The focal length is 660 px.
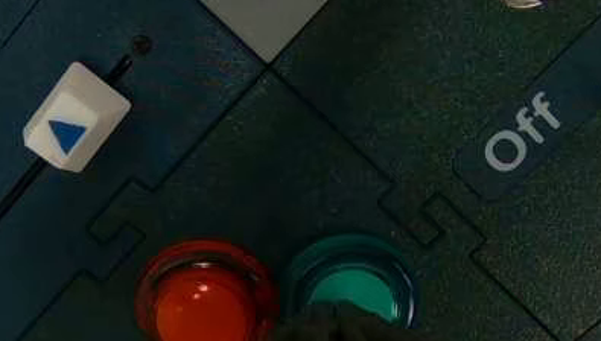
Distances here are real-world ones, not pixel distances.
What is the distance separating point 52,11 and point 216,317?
7.1cm

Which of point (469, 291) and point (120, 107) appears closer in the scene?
point (120, 107)

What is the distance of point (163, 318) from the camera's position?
0.466 ft

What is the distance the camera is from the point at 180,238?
145mm

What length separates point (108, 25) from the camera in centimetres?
13.2

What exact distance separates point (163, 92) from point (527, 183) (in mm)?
81

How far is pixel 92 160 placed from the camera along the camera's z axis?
13.9 cm

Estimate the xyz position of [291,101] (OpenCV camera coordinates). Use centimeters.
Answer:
(-0.2, -1.4, 13.8)

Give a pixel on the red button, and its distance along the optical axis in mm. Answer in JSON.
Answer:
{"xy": [204, 309], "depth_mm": 142}

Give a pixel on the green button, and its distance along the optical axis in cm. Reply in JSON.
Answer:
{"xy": [352, 277], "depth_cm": 14.3}

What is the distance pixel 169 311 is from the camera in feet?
0.47

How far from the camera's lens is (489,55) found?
137 mm

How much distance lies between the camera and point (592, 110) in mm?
141

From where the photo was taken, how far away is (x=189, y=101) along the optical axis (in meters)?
0.14

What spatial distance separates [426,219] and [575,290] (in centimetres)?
4.1

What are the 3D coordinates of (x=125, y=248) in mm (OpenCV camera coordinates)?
(-39, 18, 146)
